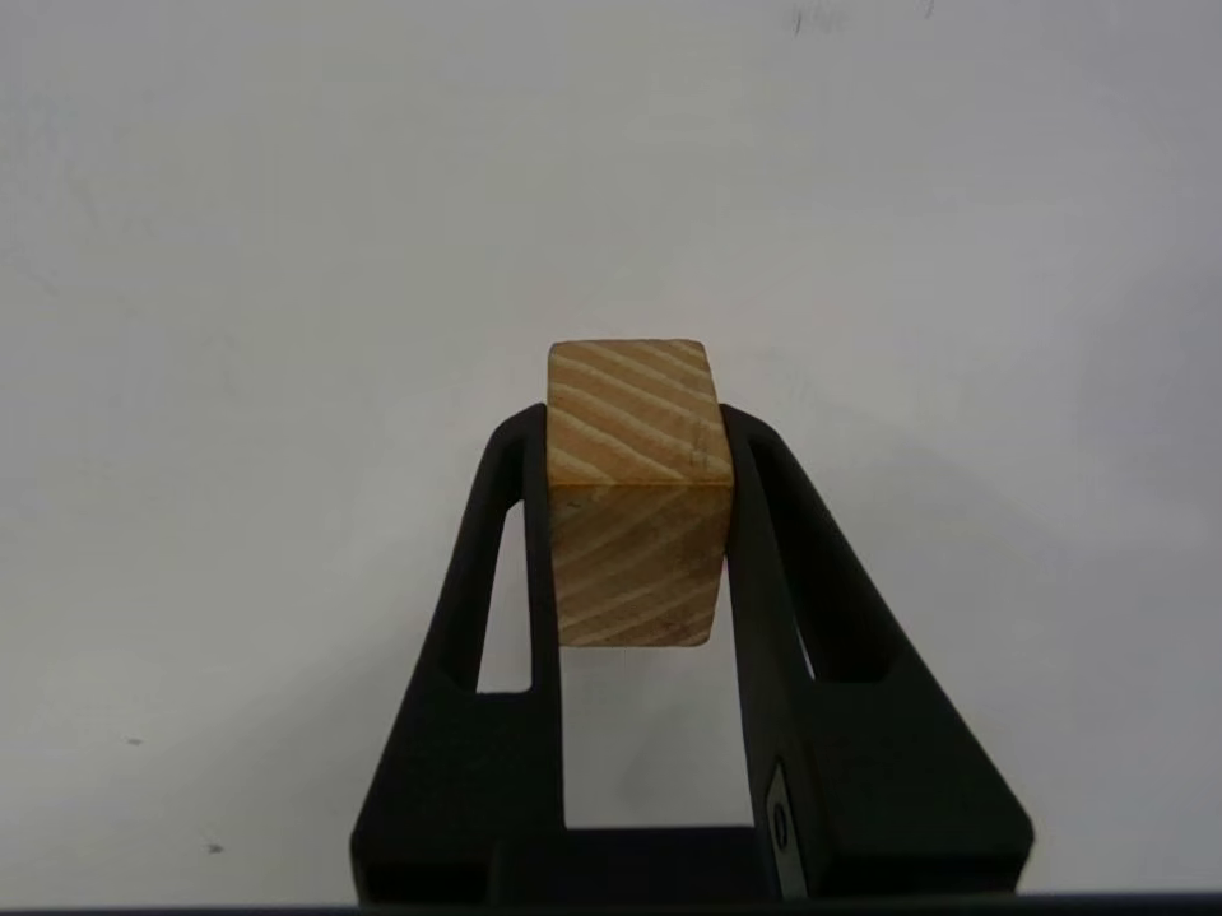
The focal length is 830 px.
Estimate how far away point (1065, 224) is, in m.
0.161
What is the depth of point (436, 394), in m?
0.160
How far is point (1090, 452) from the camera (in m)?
0.156
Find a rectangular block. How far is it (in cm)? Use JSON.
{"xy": [640, 489], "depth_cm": 11.1}
